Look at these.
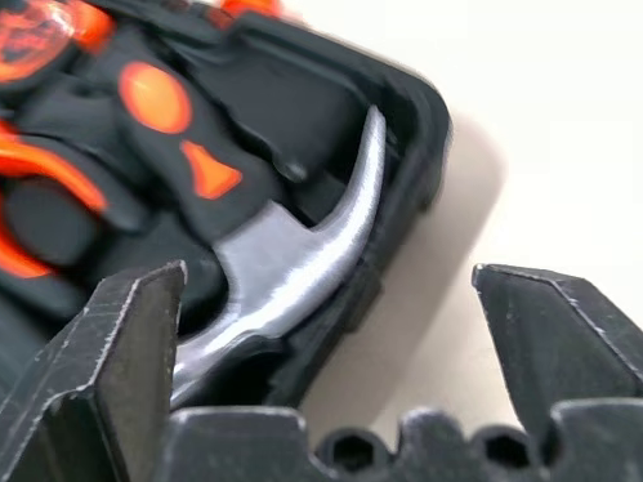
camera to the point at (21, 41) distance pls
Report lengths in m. 0.221
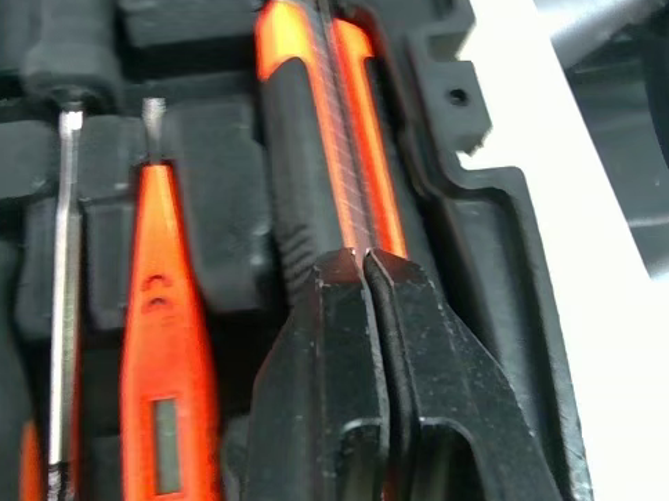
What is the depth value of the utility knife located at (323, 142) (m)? 0.121
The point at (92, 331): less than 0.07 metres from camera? No
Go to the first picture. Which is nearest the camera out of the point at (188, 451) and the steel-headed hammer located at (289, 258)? point at (188, 451)
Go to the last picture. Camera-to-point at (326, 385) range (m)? 0.062
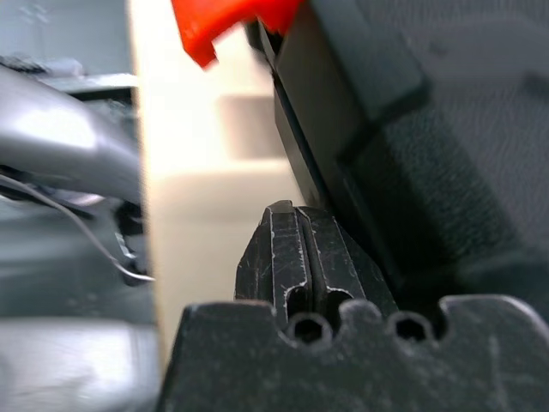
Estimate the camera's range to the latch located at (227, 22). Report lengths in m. 0.079
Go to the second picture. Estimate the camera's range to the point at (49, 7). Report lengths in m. 0.131
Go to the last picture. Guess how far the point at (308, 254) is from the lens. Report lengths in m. 0.071
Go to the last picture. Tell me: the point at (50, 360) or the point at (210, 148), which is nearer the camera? point at (210, 148)
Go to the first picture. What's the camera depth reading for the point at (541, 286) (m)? 0.081
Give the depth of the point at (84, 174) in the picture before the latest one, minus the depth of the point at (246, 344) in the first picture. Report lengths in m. -0.033
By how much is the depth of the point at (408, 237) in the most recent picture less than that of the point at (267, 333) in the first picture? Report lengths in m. 0.084
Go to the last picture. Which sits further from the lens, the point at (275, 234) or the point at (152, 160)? point at (152, 160)
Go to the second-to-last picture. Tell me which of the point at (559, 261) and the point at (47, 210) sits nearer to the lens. point at (47, 210)
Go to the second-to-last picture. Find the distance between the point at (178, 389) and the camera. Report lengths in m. 0.106
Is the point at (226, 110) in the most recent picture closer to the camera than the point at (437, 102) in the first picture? Yes
